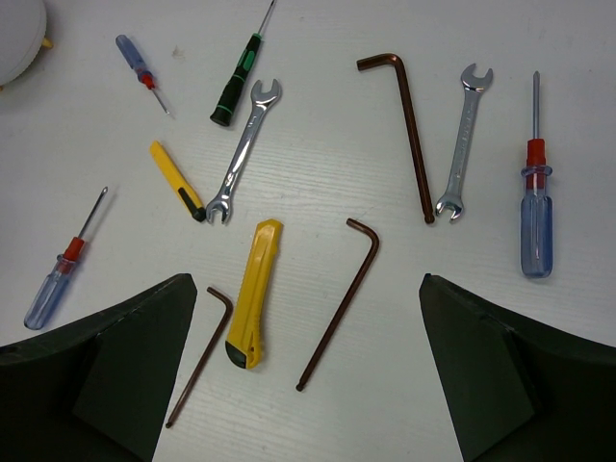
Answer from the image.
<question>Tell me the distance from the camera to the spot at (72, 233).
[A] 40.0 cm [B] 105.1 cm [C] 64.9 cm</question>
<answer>[A] 40.0 cm</answer>
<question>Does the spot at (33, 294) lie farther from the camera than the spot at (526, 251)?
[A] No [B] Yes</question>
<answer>[B] Yes</answer>
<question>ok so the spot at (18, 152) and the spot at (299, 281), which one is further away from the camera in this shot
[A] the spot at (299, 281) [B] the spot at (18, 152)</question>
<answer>[B] the spot at (18, 152)</answer>
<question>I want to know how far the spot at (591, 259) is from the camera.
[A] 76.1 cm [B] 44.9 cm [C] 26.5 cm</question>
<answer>[C] 26.5 cm</answer>
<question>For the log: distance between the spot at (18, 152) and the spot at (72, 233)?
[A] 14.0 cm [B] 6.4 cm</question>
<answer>[A] 14.0 cm</answer>
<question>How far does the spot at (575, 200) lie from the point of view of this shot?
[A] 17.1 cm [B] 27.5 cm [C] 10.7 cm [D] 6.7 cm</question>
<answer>[B] 27.5 cm</answer>
